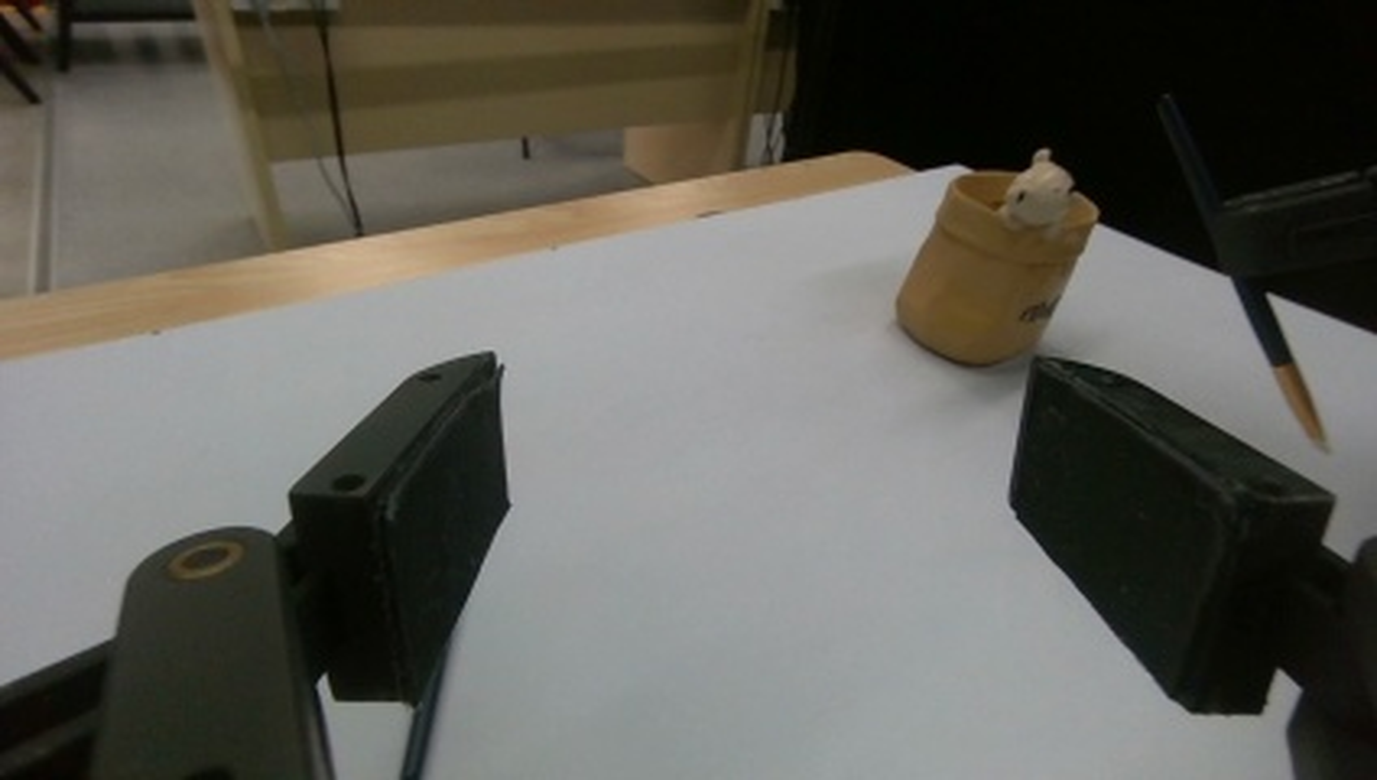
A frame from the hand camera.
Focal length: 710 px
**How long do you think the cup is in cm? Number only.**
10

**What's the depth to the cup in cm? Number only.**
34

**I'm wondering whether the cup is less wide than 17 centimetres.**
Yep

